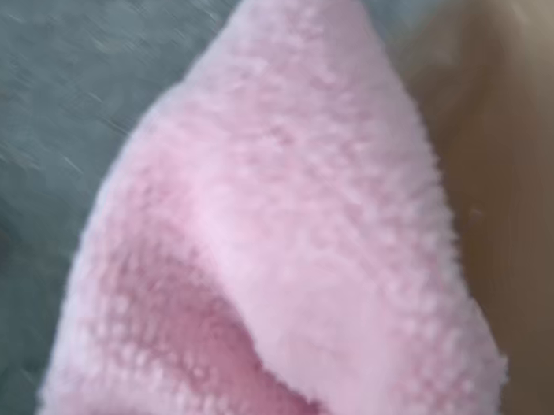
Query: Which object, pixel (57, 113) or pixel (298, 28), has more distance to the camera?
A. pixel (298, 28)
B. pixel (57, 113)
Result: B
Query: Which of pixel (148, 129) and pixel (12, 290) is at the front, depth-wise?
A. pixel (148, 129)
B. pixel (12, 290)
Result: A
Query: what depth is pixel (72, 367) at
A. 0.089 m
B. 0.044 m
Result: A
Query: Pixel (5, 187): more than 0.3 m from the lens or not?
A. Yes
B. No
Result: A
